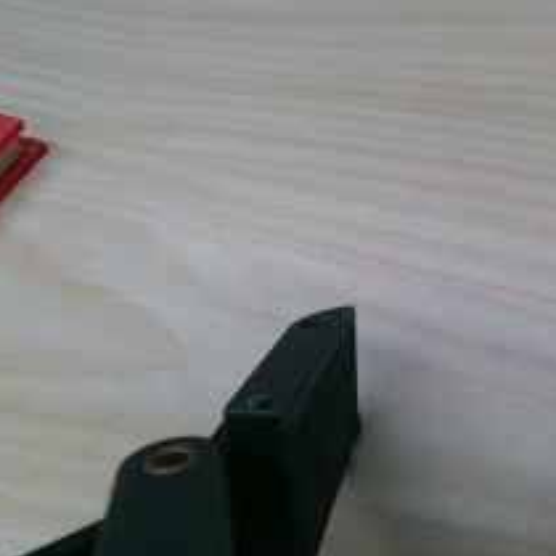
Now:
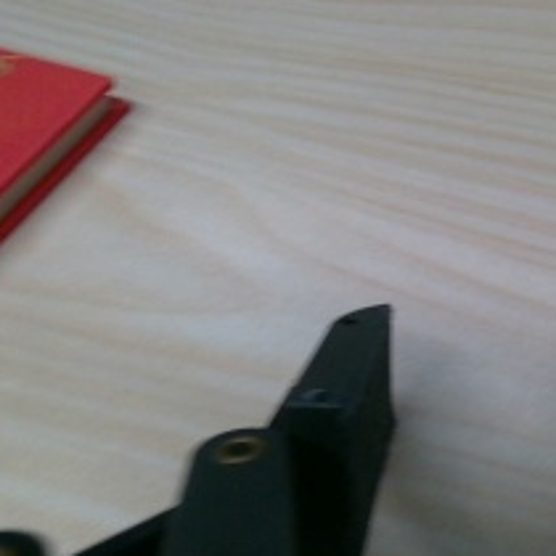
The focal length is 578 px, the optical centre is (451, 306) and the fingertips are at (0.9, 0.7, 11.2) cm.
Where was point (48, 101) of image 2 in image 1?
out of view
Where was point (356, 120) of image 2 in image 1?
[288, 152]
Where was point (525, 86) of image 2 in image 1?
[471, 106]
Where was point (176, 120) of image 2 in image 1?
[94, 161]
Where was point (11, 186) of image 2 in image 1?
out of view
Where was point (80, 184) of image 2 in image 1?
out of view
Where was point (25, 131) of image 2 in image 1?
out of view
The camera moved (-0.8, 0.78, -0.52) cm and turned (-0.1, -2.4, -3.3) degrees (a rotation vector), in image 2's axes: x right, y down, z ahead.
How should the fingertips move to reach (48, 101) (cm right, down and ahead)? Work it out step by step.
Match in image 1: out of view, so can't triangulate
Depth by eye ≈ 14.0 cm
Right of the camera = (x − centre x) × depth / focal length = (48 − 451) × 14.0 / 578 = -9.8 cm
Down from the camera = (y − centre y) × depth / focal length = (101 − 306) × 14.0 / 578 = -5.0 cm
From the fingertips = (right, down, depth) − fingertips = (-9.8, -5.0, 14.0) − (0.9, 0.7, 11.2) = (-10.7, -5.7, 2.8) cm
Between the fingers? no
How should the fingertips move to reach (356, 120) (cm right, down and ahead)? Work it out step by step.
Match in image 1: (288, 152)
Lens distortion: small
With the camera's turn undone = (288, 152) rotated by (0.1, 2.4, 3.3) degrees = (323, 144)
Shift in x = 323 − 356 = -33 px
Pixels from centre = 323 − 451 = -128 px
Depth = (focal length × move right − pixels from centre × move ahead) / shift = (578 × (-0.8) − (-128) × (-0.52)) / (-33) = (-462.4 − 66.56) / (-33) = -528.96 / (-33) = 16.0 cm
Right of the camera = (x − centre x) × depth / focal length = (356 − 451) × 16.0 / 578 = -2.6 cm
Down from the camera = (y − centre y) × depth / focal length = (120 − 306) × 16.0 / 578 = -5.1 cm
From the fingertips = (right, down, depth) − fingertips = (-2.6, -5.1, 16.0) − (0.9, 0.7, 11.2) = (-3.5, -5.8, 4.8) cm
Between the fingers? no
